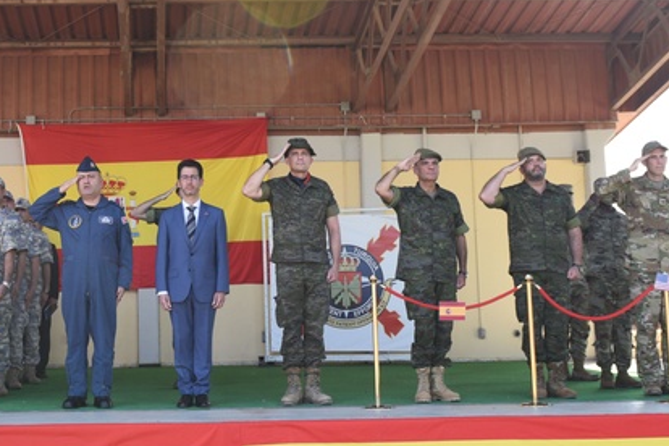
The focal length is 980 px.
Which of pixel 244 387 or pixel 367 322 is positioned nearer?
pixel 244 387

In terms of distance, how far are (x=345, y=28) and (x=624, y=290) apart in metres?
6.43

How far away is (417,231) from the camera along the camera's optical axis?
22.4 feet

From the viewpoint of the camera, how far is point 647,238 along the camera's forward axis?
7.61 meters

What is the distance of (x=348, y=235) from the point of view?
12637 millimetres

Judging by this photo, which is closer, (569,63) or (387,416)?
(387,416)

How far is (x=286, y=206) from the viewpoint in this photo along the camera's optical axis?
6.54 metres

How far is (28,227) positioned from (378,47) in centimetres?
644

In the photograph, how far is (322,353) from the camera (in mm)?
6619

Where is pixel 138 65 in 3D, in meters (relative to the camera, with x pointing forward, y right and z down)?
(13.53, -2.75, -2.22)

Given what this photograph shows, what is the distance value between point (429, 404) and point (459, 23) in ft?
28.2

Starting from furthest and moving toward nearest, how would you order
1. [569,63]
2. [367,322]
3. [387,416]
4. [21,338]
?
[569,63] > [367,322] > [21,338] > [387,416]

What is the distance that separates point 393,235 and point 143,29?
4385 millimetres

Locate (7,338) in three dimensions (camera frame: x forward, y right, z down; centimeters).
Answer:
(788, -270, 97)

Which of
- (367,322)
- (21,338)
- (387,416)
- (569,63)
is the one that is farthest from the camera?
(569,63)

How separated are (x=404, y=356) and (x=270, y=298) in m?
1.81

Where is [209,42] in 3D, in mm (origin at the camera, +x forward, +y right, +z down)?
(13386, -1721, -2483)

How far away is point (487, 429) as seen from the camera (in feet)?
18.9

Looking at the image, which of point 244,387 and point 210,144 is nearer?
point 244,387

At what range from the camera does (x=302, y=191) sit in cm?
663

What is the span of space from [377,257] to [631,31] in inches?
193

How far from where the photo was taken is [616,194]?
788cm

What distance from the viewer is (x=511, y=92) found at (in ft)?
47.4
